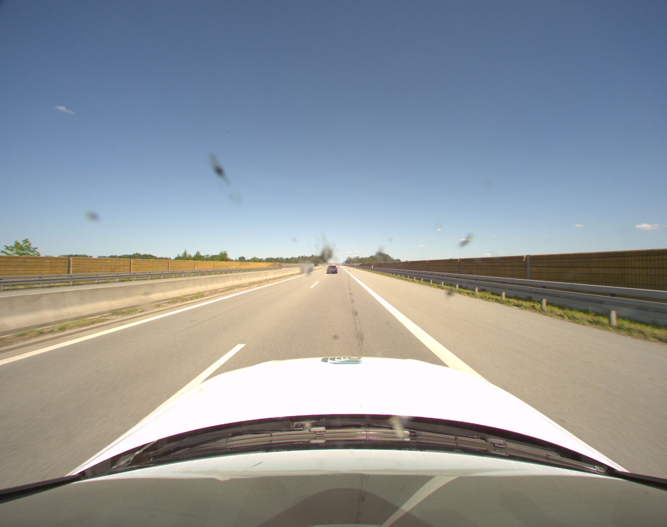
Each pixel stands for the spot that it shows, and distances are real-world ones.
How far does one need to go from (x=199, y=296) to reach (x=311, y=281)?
473 inches

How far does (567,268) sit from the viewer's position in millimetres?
8900

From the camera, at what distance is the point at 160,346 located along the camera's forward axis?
15.7 ft

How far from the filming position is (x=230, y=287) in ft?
54.5

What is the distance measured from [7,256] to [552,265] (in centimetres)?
3147

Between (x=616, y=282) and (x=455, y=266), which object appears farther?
(x=455, y=266)

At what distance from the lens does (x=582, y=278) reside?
8312mm

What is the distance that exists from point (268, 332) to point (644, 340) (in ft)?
24.7

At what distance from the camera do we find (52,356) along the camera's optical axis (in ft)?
14.2

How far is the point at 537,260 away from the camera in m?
10.2

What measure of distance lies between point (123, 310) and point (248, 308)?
12.5 feet

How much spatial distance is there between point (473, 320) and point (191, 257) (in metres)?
49.9

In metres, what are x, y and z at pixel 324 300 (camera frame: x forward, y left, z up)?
(10.82, 0.58, -1.64)

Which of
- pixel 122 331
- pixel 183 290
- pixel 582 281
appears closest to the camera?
pixel 122 331

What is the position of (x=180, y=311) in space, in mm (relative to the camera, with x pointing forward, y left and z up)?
(8467, 5351, -1663)

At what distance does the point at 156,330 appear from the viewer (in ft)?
19.4

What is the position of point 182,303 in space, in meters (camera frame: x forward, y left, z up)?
(10.21, 6.39, -1.66)

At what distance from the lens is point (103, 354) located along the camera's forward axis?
4349 millimetres

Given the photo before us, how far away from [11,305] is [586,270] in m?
15.8

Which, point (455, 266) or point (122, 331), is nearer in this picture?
point (122, 331)

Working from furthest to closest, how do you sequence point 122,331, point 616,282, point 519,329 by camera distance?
point 616,282 > point 122,331 > point 519,329

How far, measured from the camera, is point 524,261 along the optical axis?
10939 millimetres

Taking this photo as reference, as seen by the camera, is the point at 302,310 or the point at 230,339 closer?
the point at 230,339
